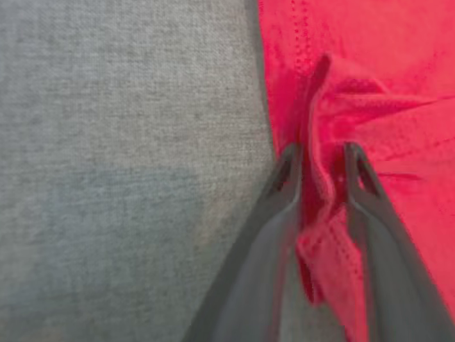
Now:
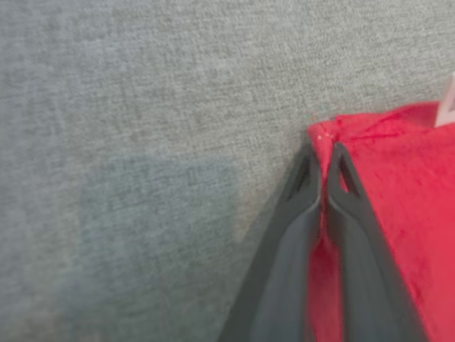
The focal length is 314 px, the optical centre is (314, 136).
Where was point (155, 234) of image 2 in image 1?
out of view
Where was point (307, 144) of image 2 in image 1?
moved
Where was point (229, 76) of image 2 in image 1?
moved
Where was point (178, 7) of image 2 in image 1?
out of view
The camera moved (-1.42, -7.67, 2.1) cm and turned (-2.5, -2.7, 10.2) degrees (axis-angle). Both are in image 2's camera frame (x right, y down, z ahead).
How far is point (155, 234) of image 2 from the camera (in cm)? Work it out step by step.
In image 1: out of view, so can't triangulate
Estimated depth ≈ 7.6 cm
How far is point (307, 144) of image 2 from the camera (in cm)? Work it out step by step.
In image 1: it moved, so can't triangulate
Estimated depth ≈ 9.0 cm
